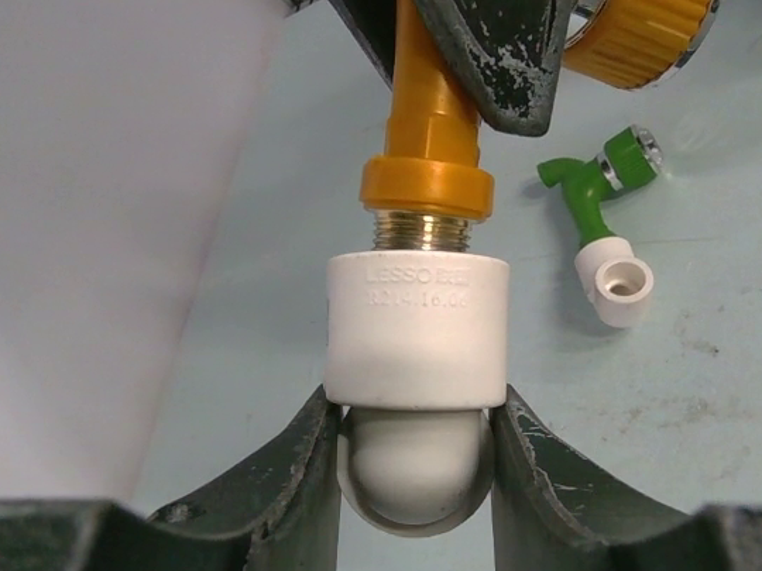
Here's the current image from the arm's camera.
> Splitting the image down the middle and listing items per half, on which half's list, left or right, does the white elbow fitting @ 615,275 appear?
right
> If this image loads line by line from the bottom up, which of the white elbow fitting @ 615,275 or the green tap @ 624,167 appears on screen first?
the white elbow fitting
